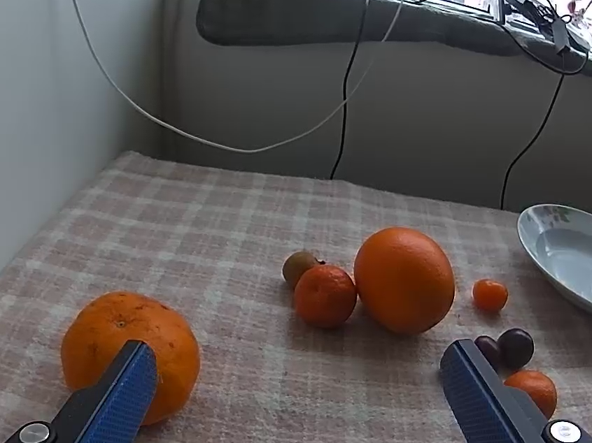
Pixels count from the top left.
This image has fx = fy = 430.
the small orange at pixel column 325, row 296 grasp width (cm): 4
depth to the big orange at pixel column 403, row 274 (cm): 25
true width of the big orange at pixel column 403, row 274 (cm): 6
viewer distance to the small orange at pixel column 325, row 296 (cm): 27
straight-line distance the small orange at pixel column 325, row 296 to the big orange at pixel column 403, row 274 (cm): 5
